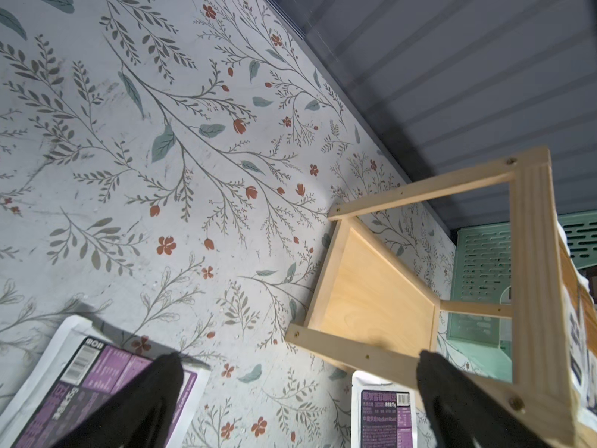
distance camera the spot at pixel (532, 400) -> 13 cm
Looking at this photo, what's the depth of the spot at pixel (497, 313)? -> 40 cm
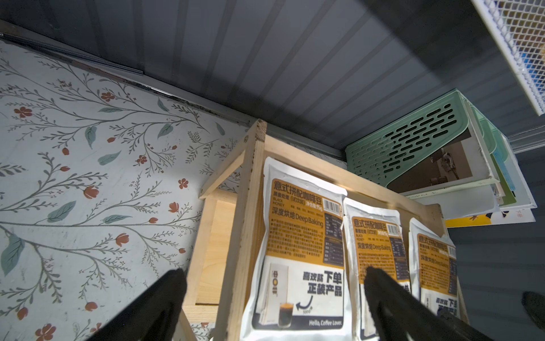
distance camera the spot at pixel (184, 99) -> 38 cm
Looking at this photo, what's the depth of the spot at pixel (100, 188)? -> 27 cm
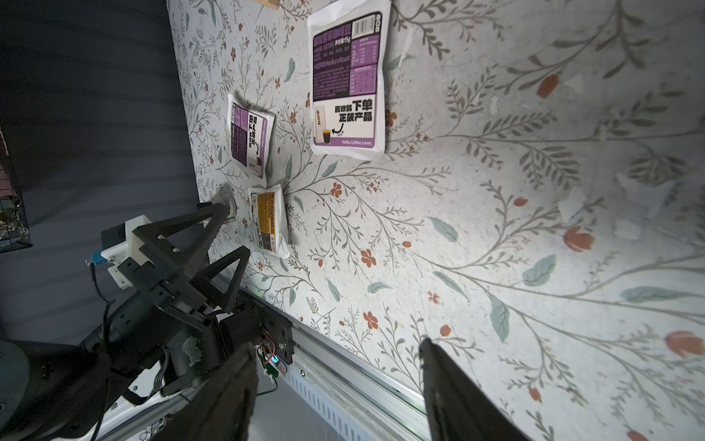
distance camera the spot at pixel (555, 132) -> 14 cm
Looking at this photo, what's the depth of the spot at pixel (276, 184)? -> 35 cm
